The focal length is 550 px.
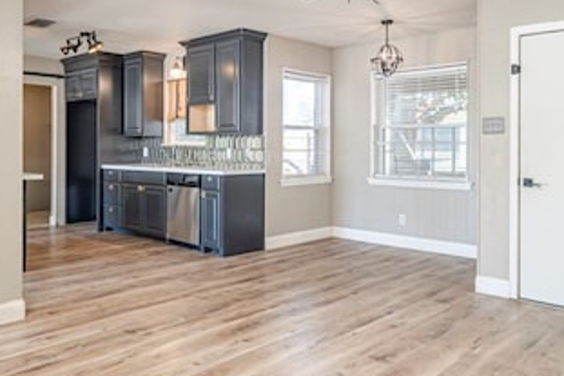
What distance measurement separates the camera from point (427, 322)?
3.85 metres

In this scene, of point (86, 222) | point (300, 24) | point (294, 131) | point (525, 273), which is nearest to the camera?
point (525, 273)

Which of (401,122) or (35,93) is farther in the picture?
(35,93)

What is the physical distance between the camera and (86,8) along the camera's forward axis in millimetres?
5165

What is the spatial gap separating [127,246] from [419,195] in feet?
11.5

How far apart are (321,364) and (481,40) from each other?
9.86ft

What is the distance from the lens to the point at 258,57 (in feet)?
20.7

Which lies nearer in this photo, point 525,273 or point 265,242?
point 525,273

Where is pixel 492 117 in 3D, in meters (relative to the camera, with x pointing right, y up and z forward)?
(1.74, 0.59, 4.54)

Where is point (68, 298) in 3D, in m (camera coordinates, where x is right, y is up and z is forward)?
(-1.67, -0.86, 4.31)

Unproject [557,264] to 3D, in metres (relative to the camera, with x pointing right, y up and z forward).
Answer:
(2.11, -0.58, 4.25)

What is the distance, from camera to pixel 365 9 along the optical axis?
17.1 feet

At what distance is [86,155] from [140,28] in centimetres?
318

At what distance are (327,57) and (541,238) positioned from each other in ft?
12.3

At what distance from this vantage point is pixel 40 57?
7957 mm

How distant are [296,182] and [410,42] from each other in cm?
214

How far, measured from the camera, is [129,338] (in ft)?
11.4

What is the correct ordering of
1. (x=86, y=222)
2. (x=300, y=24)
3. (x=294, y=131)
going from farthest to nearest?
(x=86, y=222)
(x=294, y=131)
(x=300, y=24)

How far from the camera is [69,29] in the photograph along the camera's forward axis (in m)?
6.20

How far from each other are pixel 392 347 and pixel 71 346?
1.93 metres

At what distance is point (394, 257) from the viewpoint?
5985 millimetres

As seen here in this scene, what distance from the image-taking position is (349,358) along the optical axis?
3194mm

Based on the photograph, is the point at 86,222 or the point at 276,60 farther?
the point at 86,222
